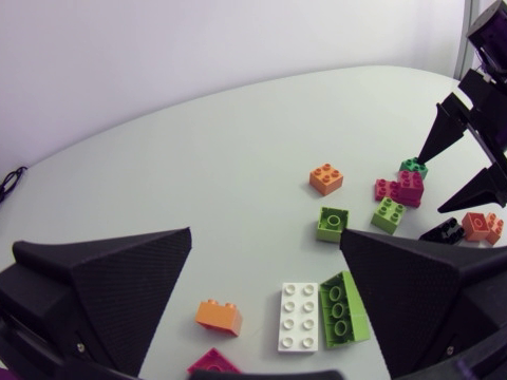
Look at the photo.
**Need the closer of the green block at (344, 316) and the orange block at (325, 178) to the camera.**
The green block is the nearer one.

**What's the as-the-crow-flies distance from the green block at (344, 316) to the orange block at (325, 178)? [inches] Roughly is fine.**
Close to 7 inches.

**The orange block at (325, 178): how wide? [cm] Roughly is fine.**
It measures about 3 centimeters.

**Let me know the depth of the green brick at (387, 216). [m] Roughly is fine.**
Maybe 0.24 meters.

